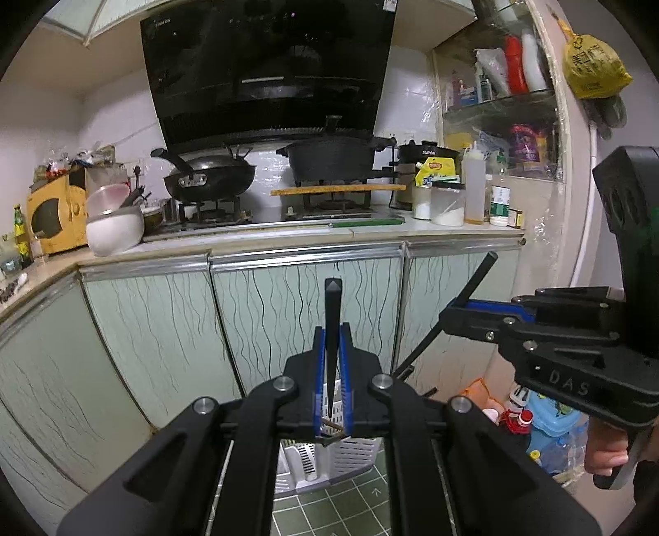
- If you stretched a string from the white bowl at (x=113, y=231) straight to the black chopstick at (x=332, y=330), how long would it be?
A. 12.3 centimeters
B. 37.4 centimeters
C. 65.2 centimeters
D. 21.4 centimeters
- C
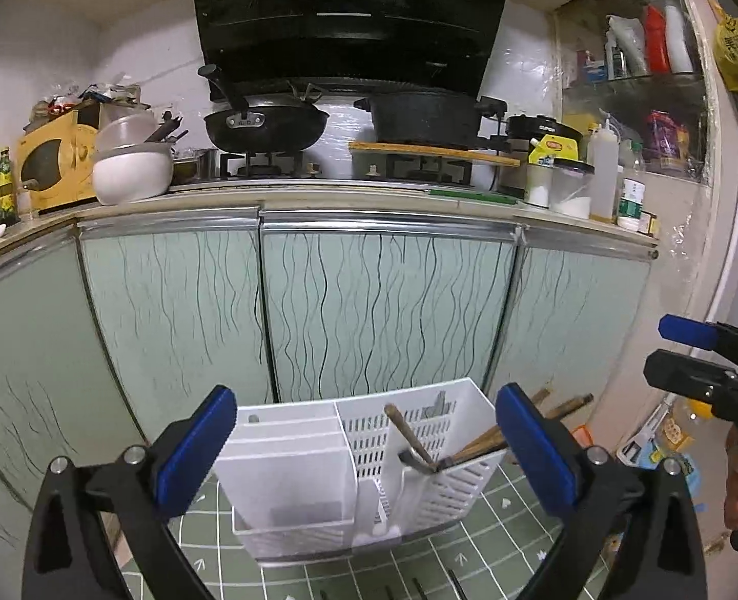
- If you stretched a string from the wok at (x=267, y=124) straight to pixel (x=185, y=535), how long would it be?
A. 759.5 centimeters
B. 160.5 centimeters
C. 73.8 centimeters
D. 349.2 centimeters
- C
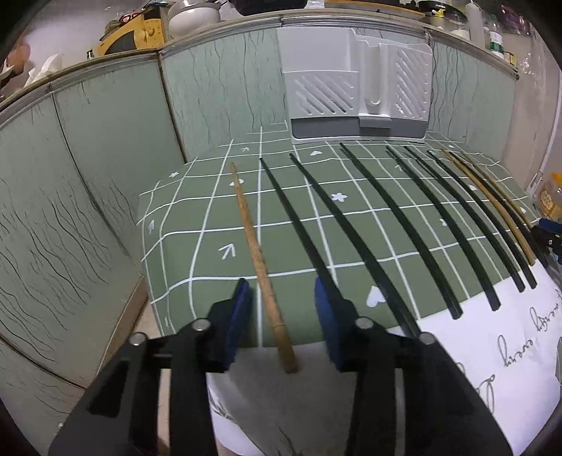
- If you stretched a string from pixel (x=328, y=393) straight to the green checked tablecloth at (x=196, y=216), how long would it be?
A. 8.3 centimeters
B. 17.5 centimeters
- B
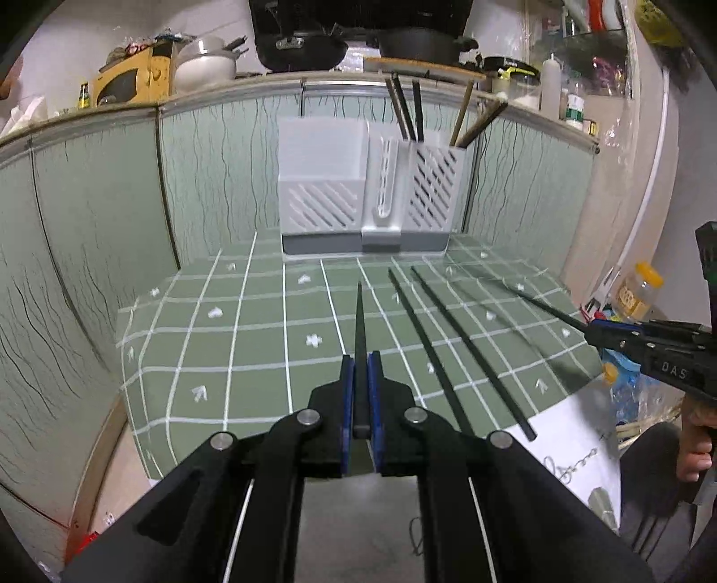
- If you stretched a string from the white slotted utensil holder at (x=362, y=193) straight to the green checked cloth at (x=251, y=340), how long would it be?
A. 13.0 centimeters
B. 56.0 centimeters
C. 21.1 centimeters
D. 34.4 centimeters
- C
